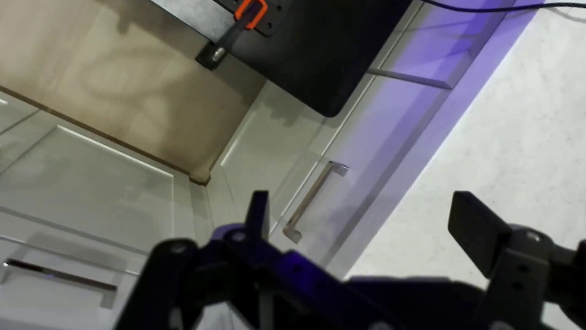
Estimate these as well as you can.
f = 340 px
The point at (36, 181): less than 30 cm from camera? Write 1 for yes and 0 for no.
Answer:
0
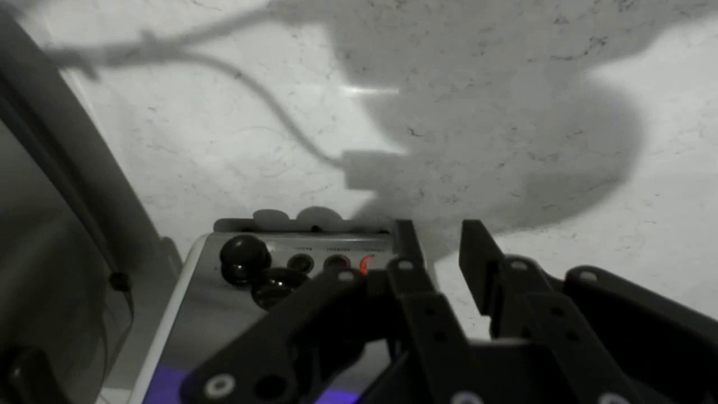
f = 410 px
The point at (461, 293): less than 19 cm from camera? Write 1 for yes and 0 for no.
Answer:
0
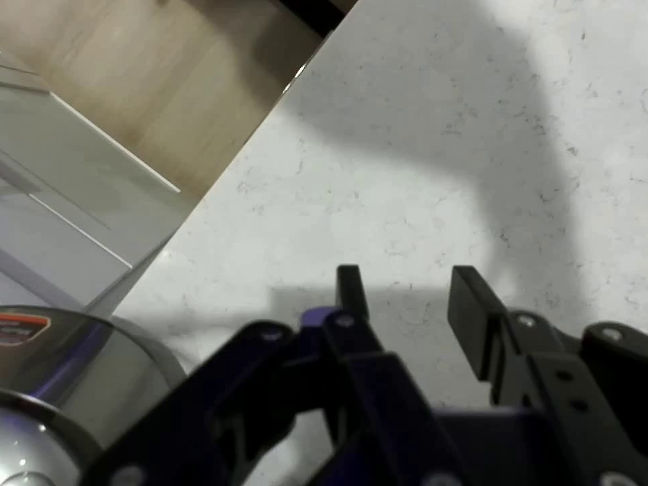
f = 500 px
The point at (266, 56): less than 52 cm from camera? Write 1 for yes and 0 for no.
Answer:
0
